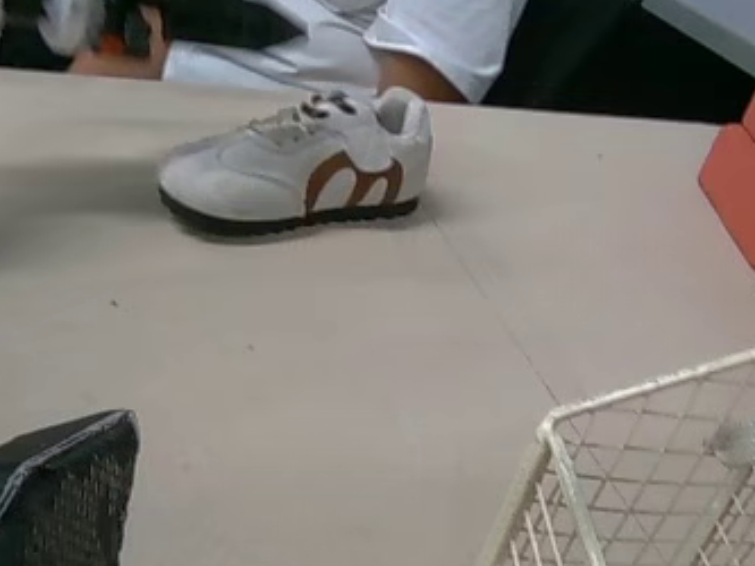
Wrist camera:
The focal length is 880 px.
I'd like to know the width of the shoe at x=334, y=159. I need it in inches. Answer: ~2.4 in
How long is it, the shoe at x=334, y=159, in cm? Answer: ~14.7 cm
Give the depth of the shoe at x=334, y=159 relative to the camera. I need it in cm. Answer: ~46.1 cm
